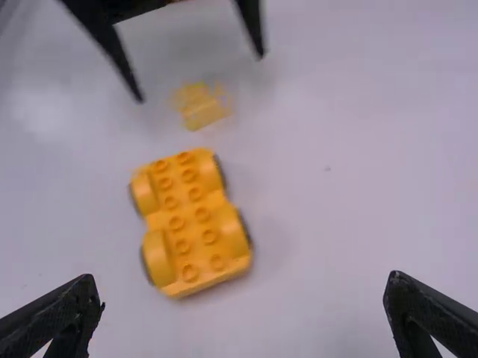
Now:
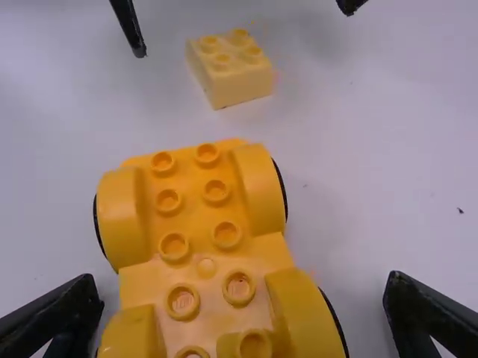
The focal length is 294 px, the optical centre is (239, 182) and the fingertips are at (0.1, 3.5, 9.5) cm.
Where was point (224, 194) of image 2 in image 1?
[191, 175]
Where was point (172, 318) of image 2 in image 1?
[172, 230]
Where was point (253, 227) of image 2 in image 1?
[206, 188]
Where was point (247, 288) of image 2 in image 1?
[205, 214]
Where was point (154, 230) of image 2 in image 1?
[160, 196]
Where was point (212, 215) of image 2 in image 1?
[187, 186]
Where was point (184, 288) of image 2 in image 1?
[176, 218]
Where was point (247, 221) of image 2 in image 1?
[203, 186]
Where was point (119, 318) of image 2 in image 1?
[148, 233]
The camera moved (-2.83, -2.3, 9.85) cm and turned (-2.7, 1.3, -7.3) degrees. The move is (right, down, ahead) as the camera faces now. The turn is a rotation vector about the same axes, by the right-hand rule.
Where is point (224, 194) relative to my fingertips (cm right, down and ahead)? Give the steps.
In image 1: (191, 175)
Lens distortion: small
With the camera's turn undone = (191, 175) rotated by (2.7, -1.3, 7.3) degrees = (186, 155)
Disparity in y = 155 - 194 = -39 px
Pixels from centre = 155 - 182 = -27 px
Depth = (focal length * move down - pixels from centre * move ahead) / disparity = (294 * (-2.3) - (-27) * 9.85) / (-39) = (-676.2 - (-265.95)) / (-39) = -410.25 / (-39) = 10.5 cm
Right of the camera = (x - centre x) * depth / focal length = (224 - 239) * 10.5 / 294 = -0.5 cm
Down from the camera = (y - centre y) * depth / focal length = (194 - 182) * 10.5 / 294 = 0.4 cm
From the fingertips = (right, down, depth) - fingertips = (-0.5, 0.4, 10.5) - (0.1, 3.5, 9.5) = (-0.6, -3.1, 1.0) cm
Would closing now pinch that exact spot? no
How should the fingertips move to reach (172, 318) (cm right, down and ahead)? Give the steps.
In image 1: (172, 230)
Lens distortion: small
With the camera's turn undone = (172, 230) rotated by (2.7, -1.3, 7.3) degrees = (161, 207)
Disparity in y = 207 - 318 = -111 px
Pixels from centre = 207 - 182 = 25 px
Depth = (focal length * move down - pixels from centre * move ahead) / disparity = (294 * (-2.3) - 25 * 9.85) / (-111) = (-676.2 - 246.25) / (-111) = -922.45 / (-111) = 8.3 cm
Right of the camera = (x - centre x) * depth / focal length = (172 - 239) * 8.3 / 294 = -1.9 cm
Down from the camera = (y - centre y) * depth / focal length = (318 - 182) * 8.3 / 294 = 3.8 cm
From the fingertips = (right, down, depth) - fingertips = (-1.9, 3.8, 8.3) - (0.1, 3.5, 9.5) = (-2.0, 0.3, -1.2) cm
Would closing now pinch that exact spot? yes
